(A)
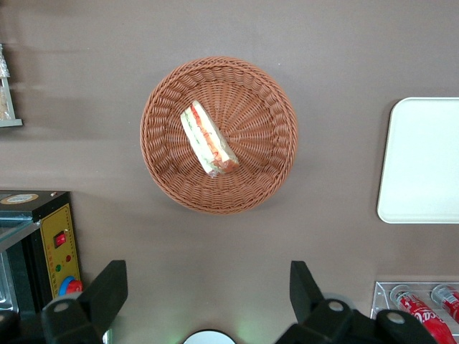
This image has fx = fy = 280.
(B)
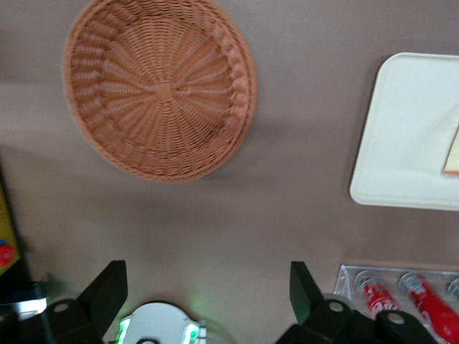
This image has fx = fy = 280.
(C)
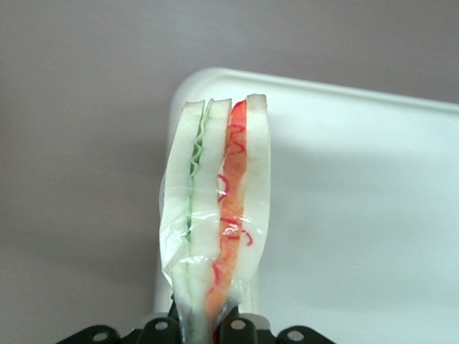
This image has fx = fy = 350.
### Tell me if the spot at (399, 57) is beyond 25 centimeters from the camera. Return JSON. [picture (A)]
{"value": true}

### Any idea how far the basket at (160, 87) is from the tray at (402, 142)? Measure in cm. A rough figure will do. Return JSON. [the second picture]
{"value_cm": 43}

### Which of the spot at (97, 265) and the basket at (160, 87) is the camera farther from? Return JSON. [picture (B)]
{"value": "spot at (97, 265)"}

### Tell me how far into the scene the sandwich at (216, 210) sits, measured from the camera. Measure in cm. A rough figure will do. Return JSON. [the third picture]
{"value_cm": 13}

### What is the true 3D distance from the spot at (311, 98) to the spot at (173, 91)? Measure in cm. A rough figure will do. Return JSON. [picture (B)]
{"value_cm": 23}

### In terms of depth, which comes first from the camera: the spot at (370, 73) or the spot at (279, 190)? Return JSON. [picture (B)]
{"value": "spot at (370, 73)"}

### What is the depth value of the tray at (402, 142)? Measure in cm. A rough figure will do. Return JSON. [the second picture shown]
{"value_cm": 49}

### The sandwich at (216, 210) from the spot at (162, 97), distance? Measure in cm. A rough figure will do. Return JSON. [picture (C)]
{"value_cm": 16}

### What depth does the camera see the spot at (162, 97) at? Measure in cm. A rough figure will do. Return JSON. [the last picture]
{"value_cm": 26}

